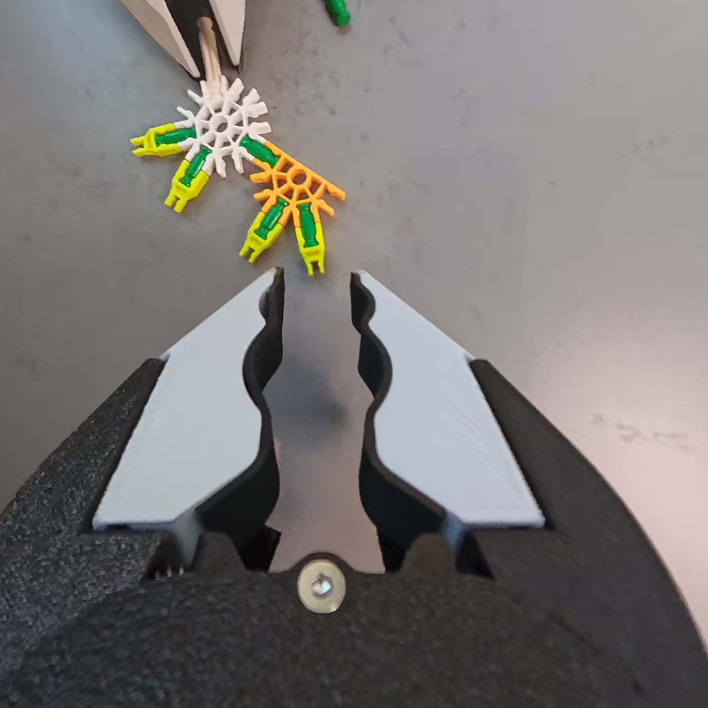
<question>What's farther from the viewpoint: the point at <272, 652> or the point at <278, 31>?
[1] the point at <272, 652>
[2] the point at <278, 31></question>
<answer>[2] the point at <278, 31></answer>
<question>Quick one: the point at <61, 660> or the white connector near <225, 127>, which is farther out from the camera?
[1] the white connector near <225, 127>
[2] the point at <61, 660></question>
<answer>[1] the white connector near <225, 127></answer>
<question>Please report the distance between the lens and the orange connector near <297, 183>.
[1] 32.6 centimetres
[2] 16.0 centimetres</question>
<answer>[2] 16.0 centimetres</answer>
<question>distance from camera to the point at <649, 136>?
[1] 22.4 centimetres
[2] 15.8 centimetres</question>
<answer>[2] 15.8 centimetres</answer>
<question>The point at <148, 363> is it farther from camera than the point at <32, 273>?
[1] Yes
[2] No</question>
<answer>[2] No</answer>
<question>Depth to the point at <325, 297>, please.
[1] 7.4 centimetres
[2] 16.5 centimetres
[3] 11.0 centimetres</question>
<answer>[2] 16.5 centimetres</answer>
